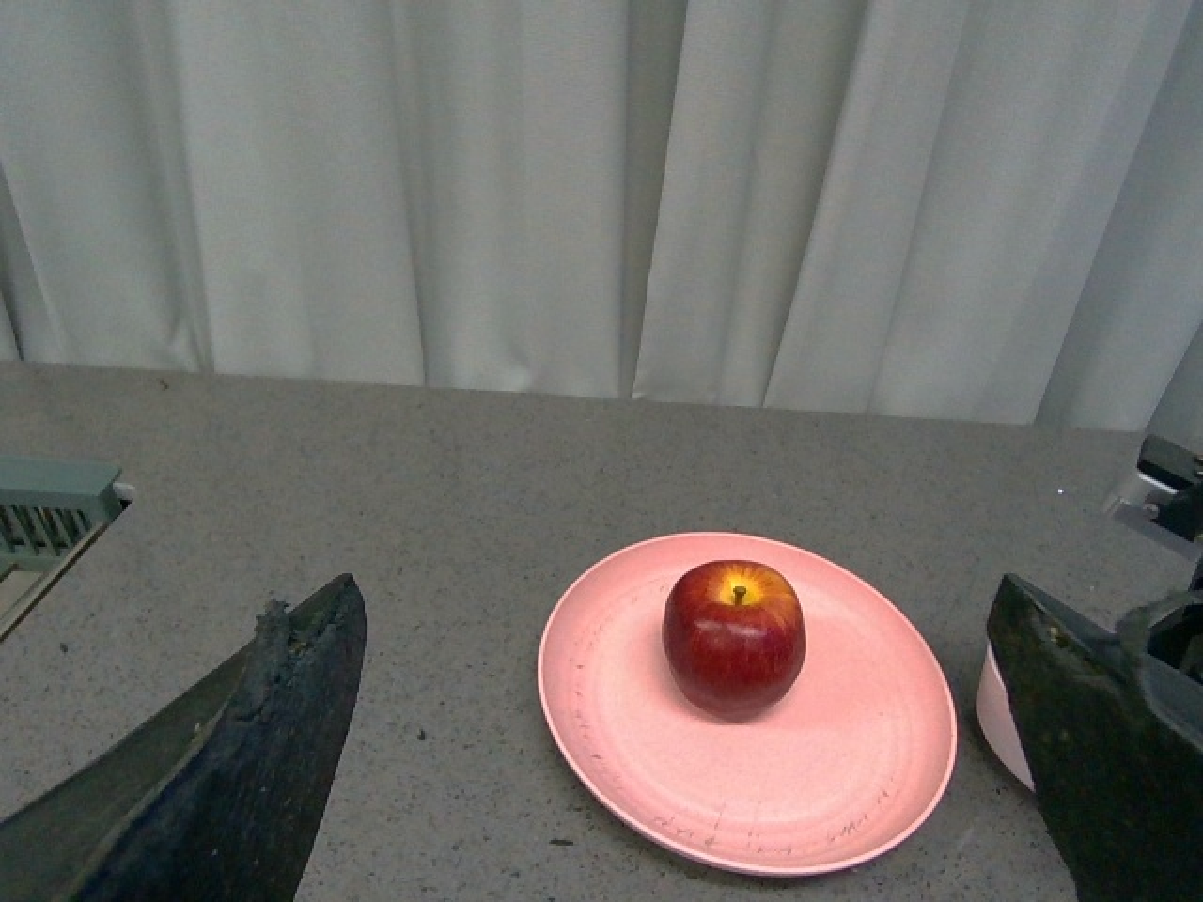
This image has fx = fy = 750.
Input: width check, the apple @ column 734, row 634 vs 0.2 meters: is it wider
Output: No
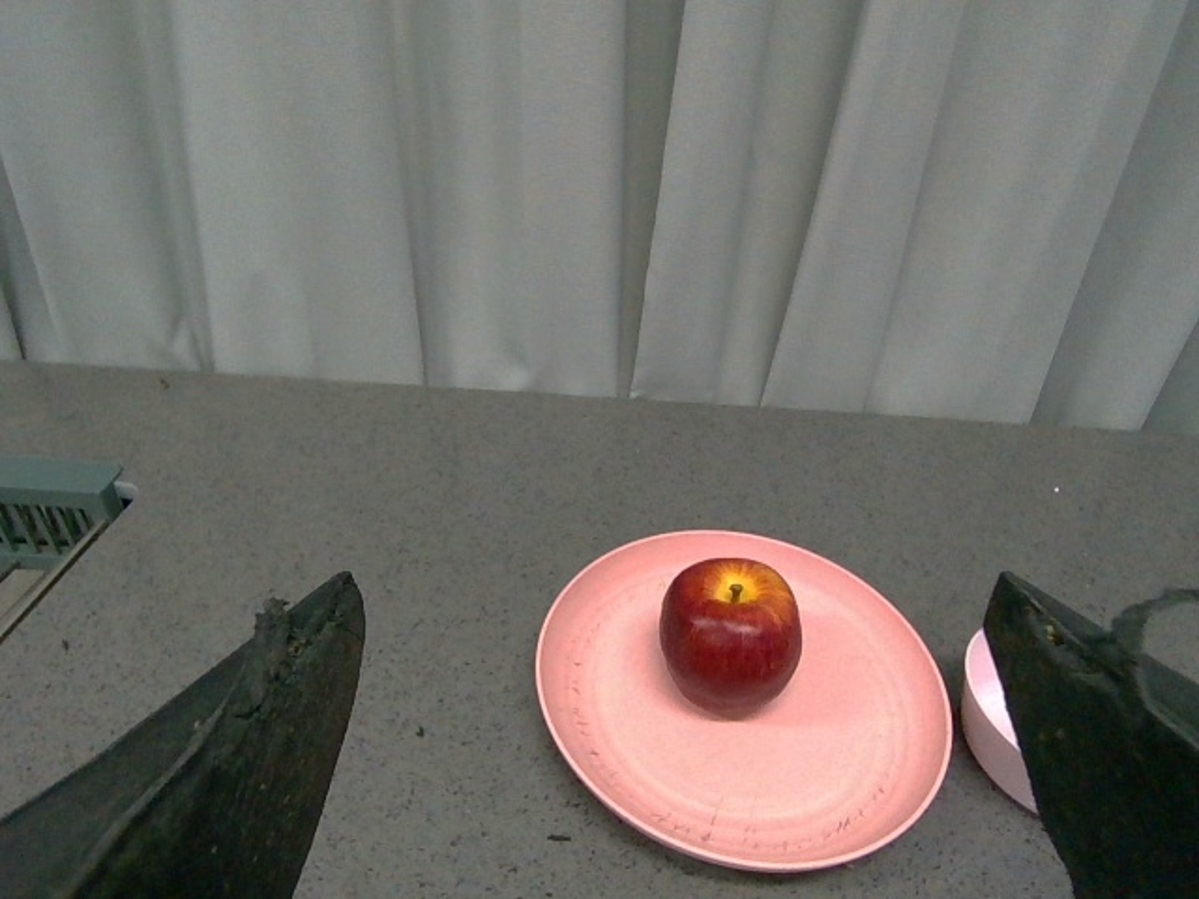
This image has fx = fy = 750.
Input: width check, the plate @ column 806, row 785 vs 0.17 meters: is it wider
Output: Yes
